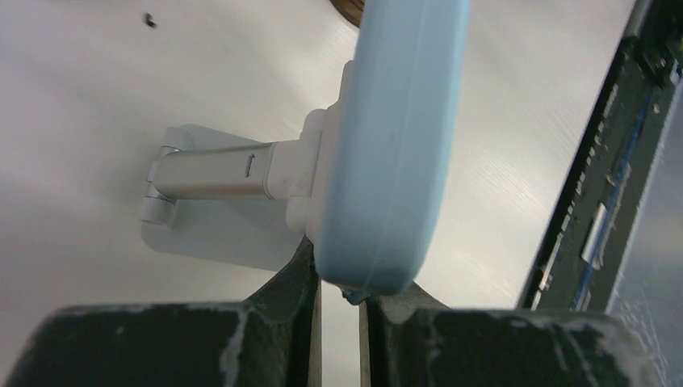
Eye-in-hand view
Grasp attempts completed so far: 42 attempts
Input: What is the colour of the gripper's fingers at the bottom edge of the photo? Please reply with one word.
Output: Black
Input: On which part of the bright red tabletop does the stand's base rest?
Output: The tabletop is whitish, not red.
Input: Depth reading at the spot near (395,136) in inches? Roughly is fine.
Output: 3
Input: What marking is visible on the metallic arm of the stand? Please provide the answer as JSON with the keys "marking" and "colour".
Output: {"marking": "short line", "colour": "dark"}
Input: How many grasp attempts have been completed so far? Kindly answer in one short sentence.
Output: So far, 42 grasp attempts have been completed.
